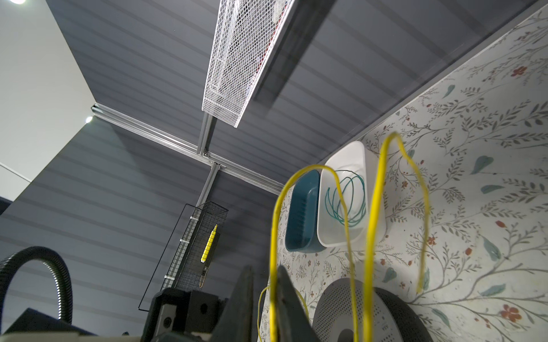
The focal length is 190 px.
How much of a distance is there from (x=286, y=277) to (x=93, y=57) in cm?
87.7

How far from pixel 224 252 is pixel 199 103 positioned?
0.58 metres

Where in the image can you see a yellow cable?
(374, 207)

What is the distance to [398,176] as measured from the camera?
0.41 meters

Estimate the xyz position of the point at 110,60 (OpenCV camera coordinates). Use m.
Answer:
(-0.499, -0.326, 0.625)

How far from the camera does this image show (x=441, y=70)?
431 millimetres

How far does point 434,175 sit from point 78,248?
1018 millimetres

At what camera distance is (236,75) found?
0.41 m

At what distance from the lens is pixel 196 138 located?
2.886ft

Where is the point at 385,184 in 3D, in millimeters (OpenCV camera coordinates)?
(277, 38, 438)

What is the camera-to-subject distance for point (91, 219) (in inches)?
27.40

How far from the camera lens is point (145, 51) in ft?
1.86

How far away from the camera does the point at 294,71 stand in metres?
0.51

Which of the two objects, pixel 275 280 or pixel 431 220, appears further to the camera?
pixel 431 220

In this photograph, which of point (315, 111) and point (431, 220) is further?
point (315, 111)

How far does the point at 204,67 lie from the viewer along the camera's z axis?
0.57 metres

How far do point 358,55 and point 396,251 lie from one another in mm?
402

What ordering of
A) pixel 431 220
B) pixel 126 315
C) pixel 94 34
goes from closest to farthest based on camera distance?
pixel 431 220 < pixel 94 34 < pixel 126 315
